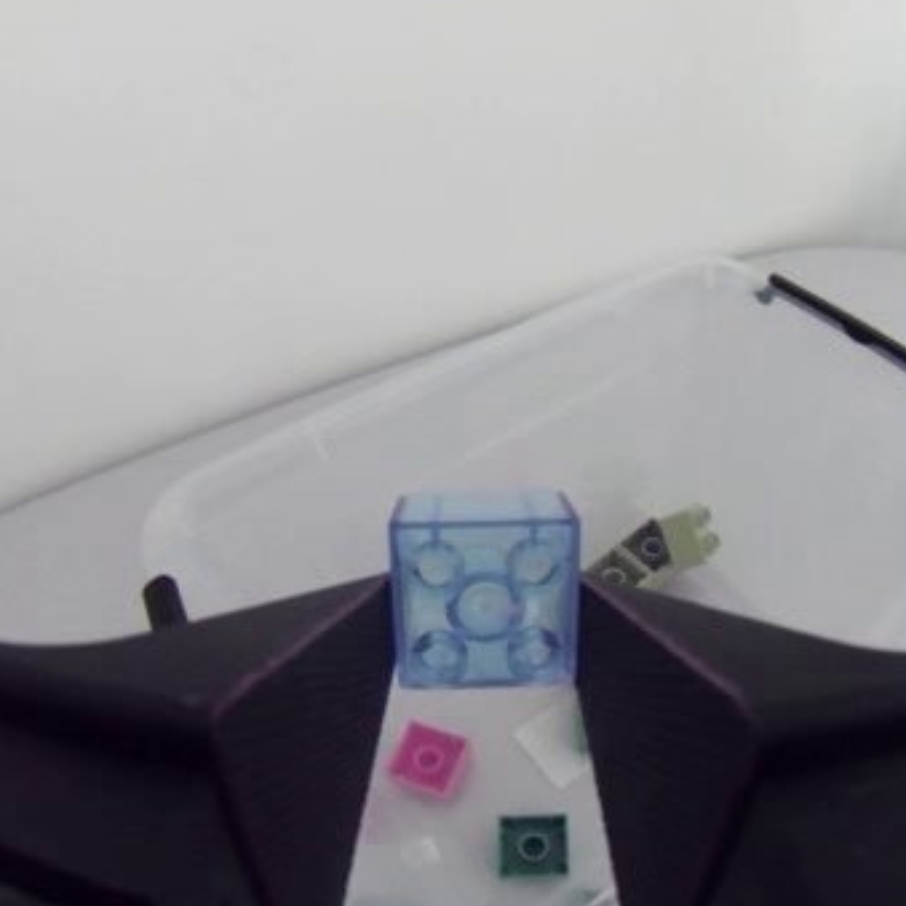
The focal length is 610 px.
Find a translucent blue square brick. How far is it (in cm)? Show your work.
Pixel: (482, 546)
Opposite edges: (485, 495), (485, 685)
Apparent span = 685 - 495 = 190 px
Real span ≈ 3.3 cm
Distance from the camera = focal length × real span / apparent span = 610 × 3.3 / 190 = 10.6 cm
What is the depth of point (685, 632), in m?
0.064
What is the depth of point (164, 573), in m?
0.161
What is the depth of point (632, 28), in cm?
43.2
